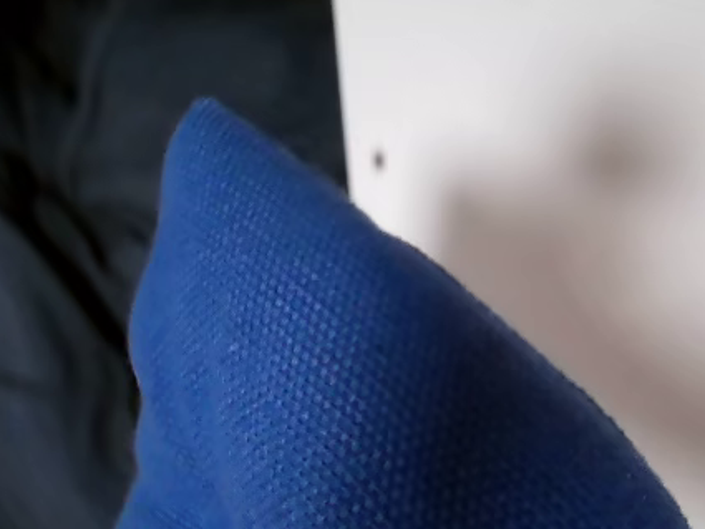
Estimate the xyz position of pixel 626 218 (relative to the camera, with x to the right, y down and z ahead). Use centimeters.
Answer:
(10.3, -1.8, 21.6)

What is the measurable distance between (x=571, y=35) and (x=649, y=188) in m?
0.062

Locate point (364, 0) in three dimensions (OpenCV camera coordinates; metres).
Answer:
(0.006, -0.117, 0.272)

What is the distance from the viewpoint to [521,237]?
246 millimetres

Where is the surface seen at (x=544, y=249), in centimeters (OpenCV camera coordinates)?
(8.1, -0.6, 24.0)

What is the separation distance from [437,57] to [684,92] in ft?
0.327

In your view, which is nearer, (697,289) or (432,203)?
(697,289)

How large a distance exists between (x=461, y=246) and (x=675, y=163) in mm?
95

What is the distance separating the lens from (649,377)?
0.220 metres

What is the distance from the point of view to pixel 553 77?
8.75 inches

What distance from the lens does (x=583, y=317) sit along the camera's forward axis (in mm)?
234

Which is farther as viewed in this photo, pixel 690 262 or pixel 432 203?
pixel 432 203

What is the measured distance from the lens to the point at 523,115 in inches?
9.30

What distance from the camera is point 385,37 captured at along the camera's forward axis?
0.268 meters

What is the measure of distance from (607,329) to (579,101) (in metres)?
0.089

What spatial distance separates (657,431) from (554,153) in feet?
0.394

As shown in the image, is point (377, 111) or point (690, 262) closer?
point (690, 262)

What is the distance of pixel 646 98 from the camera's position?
0.666 ft

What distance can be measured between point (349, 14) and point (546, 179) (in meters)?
0.122

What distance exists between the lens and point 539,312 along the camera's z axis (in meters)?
0.247

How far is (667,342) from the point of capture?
0.214 meters
